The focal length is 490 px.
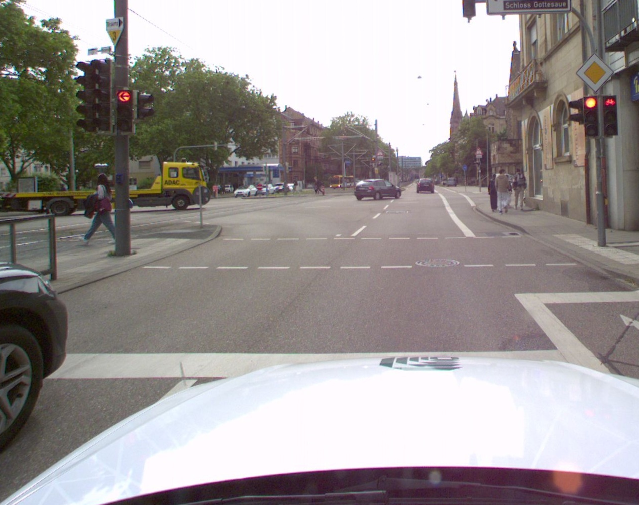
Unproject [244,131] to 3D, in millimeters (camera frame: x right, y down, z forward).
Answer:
(-10852, -17904, 73565)

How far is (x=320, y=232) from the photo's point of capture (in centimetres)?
1416

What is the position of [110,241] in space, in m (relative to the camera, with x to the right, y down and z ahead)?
(-4.80, -0.35, 12.75)

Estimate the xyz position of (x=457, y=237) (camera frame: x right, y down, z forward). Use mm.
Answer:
(3478, -349, 11879)

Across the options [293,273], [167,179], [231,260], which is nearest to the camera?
[293,273]

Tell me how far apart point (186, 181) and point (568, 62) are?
2103 cm

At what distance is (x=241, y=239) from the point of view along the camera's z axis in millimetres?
12836

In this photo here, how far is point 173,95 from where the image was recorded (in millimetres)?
71287

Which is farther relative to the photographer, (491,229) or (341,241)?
(491,229)

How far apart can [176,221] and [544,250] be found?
14777 millimetres

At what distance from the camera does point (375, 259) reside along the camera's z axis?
8.97 m

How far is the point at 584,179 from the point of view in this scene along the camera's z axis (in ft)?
41.3

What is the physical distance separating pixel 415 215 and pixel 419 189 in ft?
90.3

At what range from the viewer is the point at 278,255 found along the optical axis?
9918mm

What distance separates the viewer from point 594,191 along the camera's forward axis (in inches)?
467

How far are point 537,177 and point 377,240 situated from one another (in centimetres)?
1124

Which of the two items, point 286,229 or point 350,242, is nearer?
point 350,242

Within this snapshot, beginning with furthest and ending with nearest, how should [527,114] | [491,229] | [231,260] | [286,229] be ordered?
[527,114] → [286,229] → [491,229] → [231,260]

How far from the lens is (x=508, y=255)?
8.72m

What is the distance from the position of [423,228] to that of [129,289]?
8903mm

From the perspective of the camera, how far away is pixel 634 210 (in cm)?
1072

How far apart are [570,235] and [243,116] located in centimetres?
6615

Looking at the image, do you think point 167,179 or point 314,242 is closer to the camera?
point 314,242
